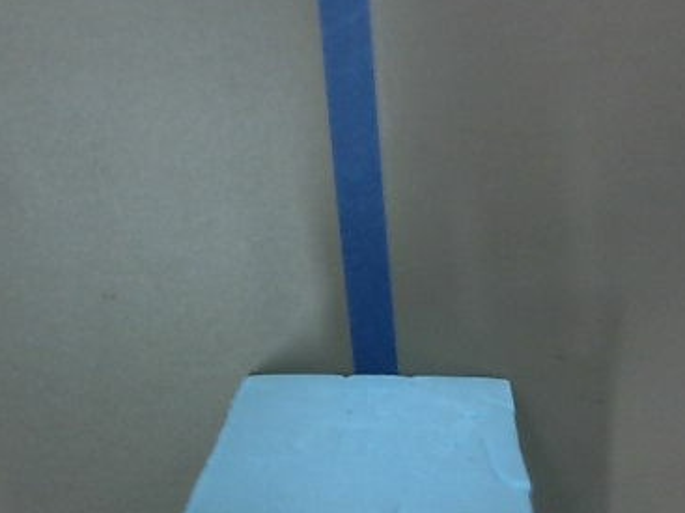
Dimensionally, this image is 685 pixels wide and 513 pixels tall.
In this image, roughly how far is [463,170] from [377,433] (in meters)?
0.06

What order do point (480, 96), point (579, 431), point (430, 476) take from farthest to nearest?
point (579, 431) > point (480, 96) > point (430, 476)

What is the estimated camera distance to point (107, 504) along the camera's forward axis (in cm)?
21.7

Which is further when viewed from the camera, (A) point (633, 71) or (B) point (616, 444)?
(B) point (616, 444)

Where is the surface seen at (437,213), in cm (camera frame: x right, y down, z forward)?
(2.0, -0.9, 18.6)

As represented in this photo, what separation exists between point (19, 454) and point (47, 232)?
6.0cm

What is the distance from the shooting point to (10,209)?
0.20 metres

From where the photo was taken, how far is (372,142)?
18.3 centimetres

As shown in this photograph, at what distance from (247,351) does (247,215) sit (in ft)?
0.11

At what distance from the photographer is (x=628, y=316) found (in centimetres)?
18.9

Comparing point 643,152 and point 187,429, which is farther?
point 187,429

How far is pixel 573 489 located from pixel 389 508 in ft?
0.24

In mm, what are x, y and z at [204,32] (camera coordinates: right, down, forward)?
(-28, -45, 180)

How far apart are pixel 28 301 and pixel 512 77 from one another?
119 mm

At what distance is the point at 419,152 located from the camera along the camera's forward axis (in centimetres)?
18.3

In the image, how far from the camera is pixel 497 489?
0.494 ft

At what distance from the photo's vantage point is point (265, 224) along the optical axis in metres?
0.19

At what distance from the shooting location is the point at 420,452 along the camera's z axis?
16.5 cm

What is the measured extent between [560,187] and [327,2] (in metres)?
0.06

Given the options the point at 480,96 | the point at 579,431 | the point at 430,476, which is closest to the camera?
the point at 430,476

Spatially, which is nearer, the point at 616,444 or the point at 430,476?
the point at 430,476

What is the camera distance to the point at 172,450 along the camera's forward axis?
0.21 m

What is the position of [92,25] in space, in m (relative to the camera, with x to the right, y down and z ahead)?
(-0.051, -0.047, 0.182)
